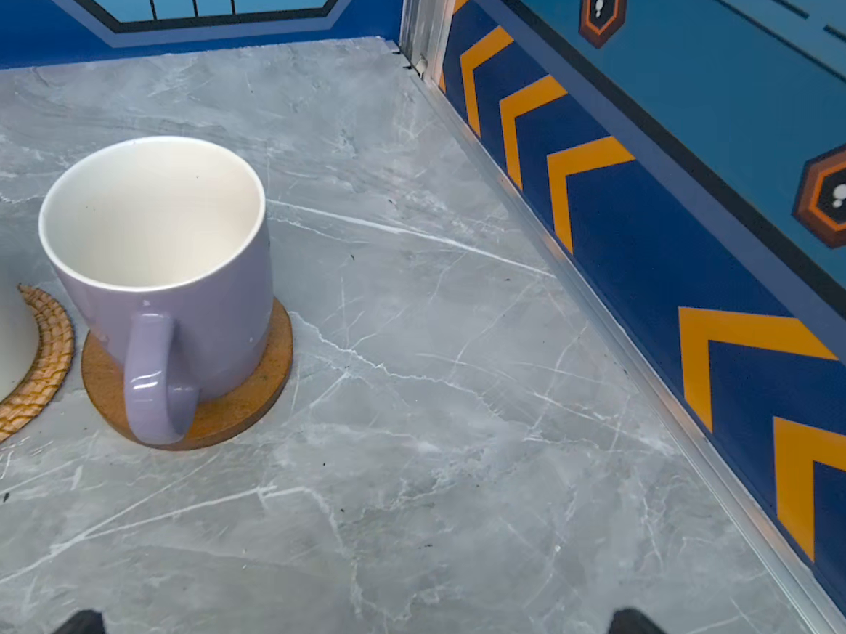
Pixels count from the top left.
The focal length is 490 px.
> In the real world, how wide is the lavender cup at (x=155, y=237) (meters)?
roughly 0.077 m
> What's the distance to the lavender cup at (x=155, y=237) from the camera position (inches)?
roughly 9.6 in
